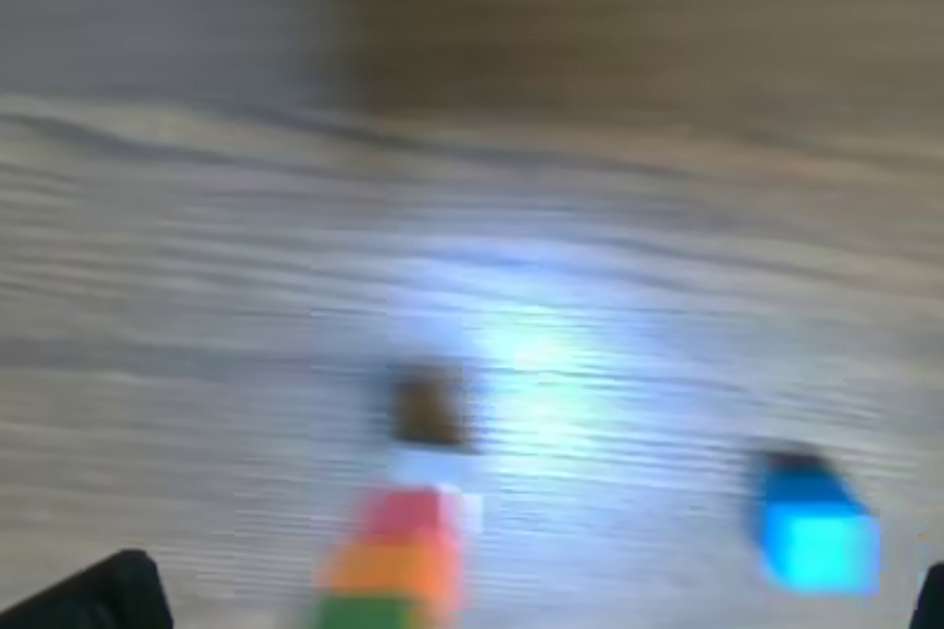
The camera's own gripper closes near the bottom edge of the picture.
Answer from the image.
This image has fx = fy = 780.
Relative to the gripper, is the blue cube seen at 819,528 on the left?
no
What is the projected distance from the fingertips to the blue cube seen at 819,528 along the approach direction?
0.106 metres
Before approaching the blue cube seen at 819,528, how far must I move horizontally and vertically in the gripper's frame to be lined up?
right by 0.081 metres, down by 0.077 metres
